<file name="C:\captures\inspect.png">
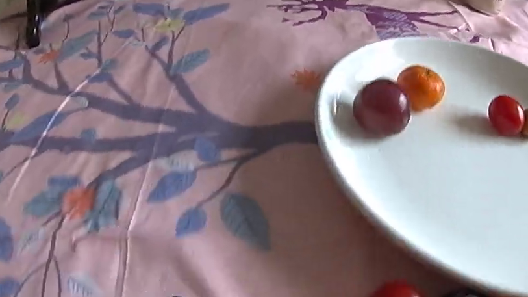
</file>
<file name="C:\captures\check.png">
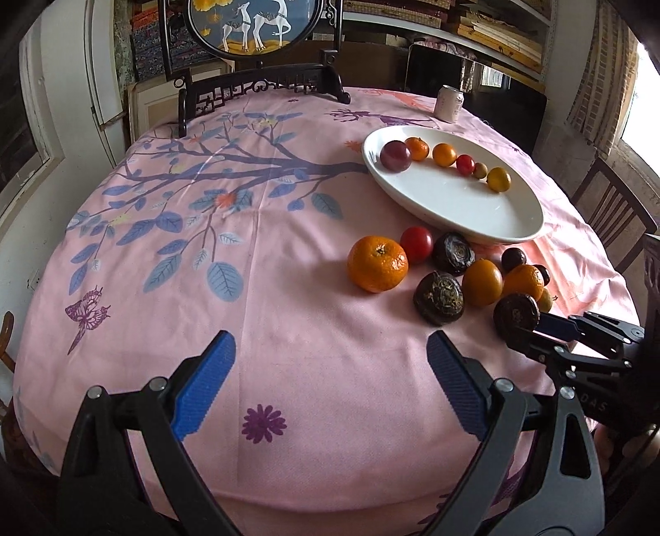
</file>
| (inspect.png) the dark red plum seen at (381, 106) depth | 256 millimeters |
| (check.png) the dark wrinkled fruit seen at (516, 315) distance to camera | 160 millimeters |
